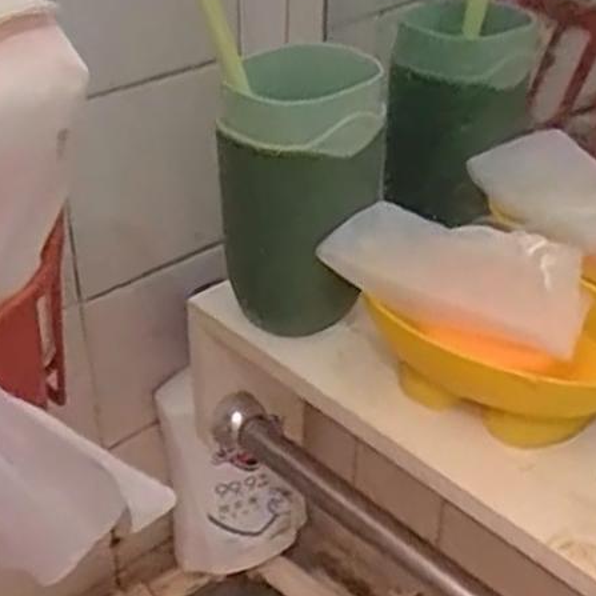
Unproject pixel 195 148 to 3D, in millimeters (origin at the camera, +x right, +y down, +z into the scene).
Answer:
(-54, -79, 491)

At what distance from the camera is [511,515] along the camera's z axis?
13.45 inches

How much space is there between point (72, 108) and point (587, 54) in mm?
379

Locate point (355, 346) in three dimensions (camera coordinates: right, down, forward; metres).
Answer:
(0.027, 0.022, 0.425)

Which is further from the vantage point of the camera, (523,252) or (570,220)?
(570,220)

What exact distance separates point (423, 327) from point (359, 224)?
5.8cm

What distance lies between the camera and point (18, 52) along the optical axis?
249 millimetres

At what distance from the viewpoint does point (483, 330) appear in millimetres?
354

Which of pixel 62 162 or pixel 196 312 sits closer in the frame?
pixel 62 162

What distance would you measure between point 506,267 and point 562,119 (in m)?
0.25

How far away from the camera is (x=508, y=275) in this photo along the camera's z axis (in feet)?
1.17

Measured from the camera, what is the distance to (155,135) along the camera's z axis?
1.561 ft

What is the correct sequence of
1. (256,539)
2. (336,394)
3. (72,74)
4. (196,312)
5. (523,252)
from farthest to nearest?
(256,539) > (196,312) > (336,394) > (523,252) > (72,74)

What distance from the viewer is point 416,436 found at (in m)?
0.38

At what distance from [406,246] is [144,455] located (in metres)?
0.27

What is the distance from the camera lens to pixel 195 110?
48.2 centimetres

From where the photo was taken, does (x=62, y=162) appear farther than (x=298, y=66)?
No

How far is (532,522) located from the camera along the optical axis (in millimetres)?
339

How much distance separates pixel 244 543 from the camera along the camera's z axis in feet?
1.93

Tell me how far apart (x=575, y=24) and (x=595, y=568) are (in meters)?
0.34

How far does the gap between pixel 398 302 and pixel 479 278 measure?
35mm

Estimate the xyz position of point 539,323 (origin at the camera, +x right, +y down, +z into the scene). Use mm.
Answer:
(93, 10, 351)

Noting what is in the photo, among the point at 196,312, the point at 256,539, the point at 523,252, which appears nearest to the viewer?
the point at 523,252
